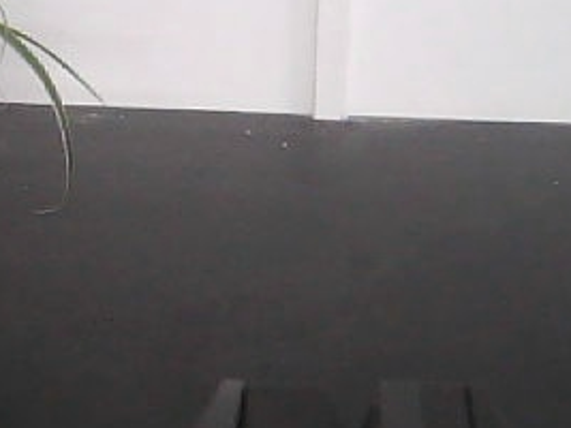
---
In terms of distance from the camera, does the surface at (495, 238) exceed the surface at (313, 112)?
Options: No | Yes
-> No
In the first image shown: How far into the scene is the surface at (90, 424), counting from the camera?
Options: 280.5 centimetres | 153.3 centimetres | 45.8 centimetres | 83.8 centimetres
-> 45.8 centimetres
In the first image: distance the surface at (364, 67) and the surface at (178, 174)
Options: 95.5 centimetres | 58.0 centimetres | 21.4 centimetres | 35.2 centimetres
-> 21.4 centimetres
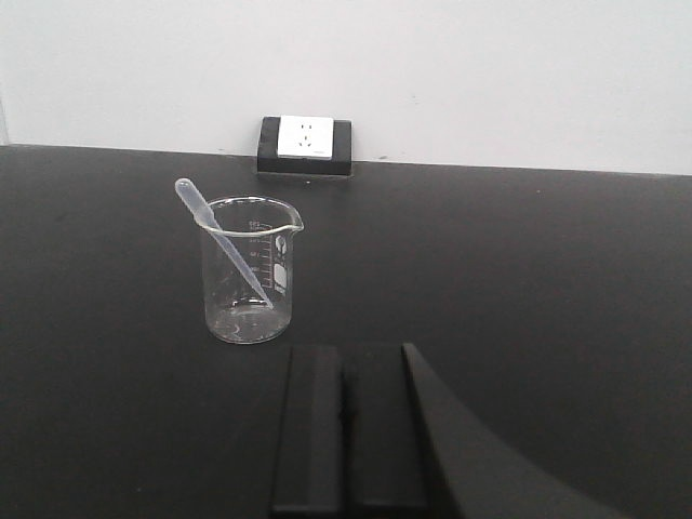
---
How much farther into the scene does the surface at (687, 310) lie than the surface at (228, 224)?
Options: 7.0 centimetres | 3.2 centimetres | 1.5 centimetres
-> 7.0 centimetres
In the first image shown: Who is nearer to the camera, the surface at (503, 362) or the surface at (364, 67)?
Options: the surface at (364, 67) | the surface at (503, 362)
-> the surface at (503, 362)
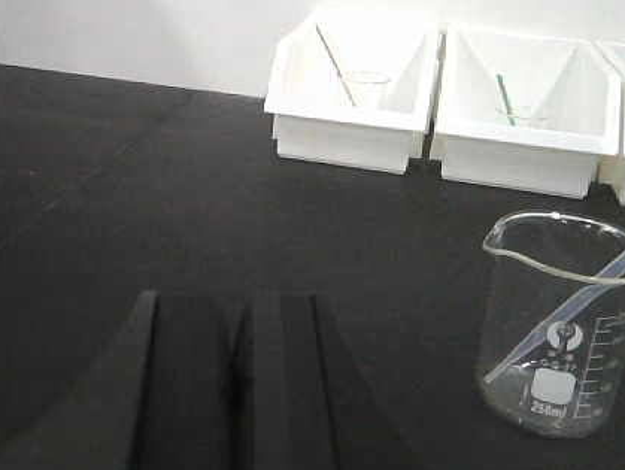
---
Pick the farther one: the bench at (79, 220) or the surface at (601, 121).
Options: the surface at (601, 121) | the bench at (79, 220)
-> the surface at (601, 121)
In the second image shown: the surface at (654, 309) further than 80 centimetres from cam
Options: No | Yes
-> No
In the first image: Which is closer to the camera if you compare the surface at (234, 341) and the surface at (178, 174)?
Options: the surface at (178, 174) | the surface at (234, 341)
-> the surface at (234, 341)
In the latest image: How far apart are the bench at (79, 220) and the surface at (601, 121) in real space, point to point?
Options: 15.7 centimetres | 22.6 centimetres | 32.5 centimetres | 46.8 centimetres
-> 46.8 centimetres
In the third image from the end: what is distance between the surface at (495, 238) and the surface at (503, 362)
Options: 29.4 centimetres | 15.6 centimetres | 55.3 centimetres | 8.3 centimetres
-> 15.6 centimetres
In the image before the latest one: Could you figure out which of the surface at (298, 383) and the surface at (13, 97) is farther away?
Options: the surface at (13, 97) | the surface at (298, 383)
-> the surface at (13, 97)
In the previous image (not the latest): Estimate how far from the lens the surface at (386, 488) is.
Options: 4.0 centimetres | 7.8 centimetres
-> 7.8 centimetres
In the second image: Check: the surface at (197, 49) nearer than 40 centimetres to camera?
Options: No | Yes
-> No
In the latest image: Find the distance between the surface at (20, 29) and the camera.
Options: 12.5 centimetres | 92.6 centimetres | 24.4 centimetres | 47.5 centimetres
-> 92.6 centimetres
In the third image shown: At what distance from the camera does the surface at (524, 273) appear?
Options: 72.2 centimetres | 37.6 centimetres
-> 37.6 centimetres
